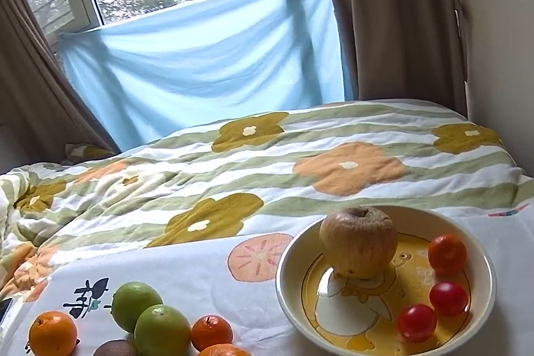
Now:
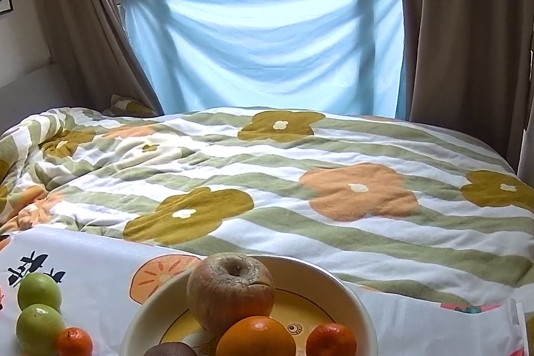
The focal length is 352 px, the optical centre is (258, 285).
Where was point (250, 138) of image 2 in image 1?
[225, 149]
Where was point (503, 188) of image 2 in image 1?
[467, 134]
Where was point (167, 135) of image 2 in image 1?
[141, 165]
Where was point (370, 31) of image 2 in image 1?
[305, 26]
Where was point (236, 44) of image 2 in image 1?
[179, 67]
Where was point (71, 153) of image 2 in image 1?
[48, 205]
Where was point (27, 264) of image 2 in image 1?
[86, 293]
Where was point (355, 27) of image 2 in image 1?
[290, 25]
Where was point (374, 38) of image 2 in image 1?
[309, 32]
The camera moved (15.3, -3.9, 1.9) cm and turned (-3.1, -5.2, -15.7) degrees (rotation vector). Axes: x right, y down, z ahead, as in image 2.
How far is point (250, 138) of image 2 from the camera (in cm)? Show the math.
Match in image 1: (225, 149)
Lens distortion: too large to triangulate
Depth by eye ≈ 107.9 cm
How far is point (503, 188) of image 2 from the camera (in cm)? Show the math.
Match in image 1: (467, 134)
Lens distortion: too large to triangulate
Depth by eye ≈ 72.9 cm
